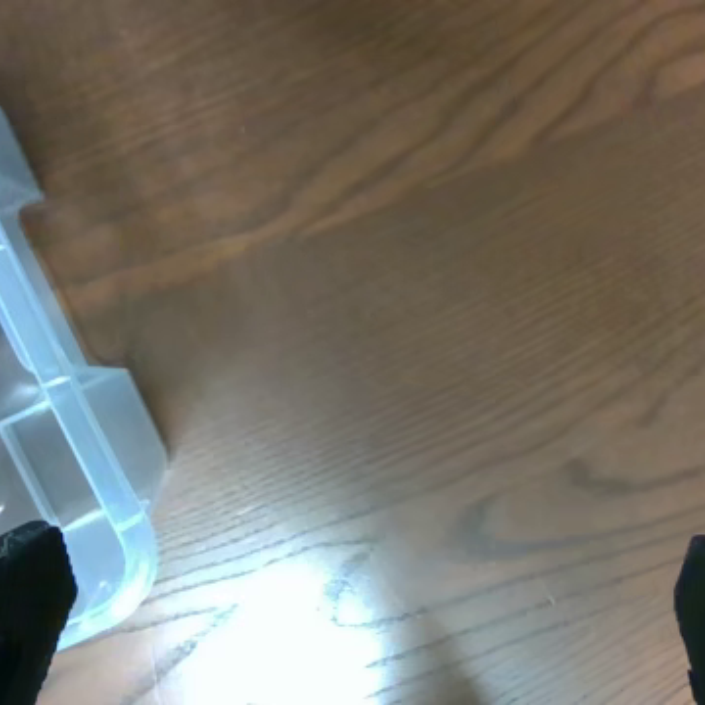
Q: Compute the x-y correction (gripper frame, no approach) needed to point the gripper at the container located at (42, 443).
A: left: 7.0 inches, then down: 4.6 inches
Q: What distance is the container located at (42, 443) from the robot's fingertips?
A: 12.0 inches
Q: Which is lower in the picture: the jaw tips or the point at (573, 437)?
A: the jaw tips
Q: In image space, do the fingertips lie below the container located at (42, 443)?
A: yes
